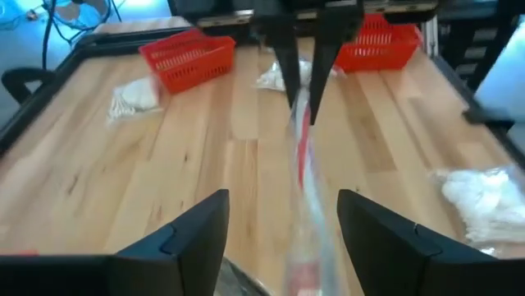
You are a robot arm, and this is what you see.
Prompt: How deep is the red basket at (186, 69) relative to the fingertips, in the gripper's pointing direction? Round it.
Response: 39cm

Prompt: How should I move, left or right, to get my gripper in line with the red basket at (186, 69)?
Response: left

